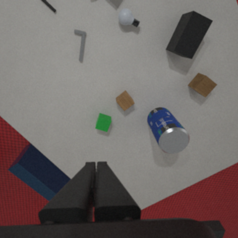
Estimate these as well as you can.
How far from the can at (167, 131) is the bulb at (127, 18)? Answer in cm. It's about 24.0 centimeters.
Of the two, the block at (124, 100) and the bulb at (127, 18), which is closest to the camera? The bulb, by the look of it.
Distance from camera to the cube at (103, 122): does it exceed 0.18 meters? Yep
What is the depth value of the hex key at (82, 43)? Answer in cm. It's 36.9 centimeters away.
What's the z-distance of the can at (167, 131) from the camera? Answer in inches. Close to 13.7 inches.
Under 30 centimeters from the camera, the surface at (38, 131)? Nope
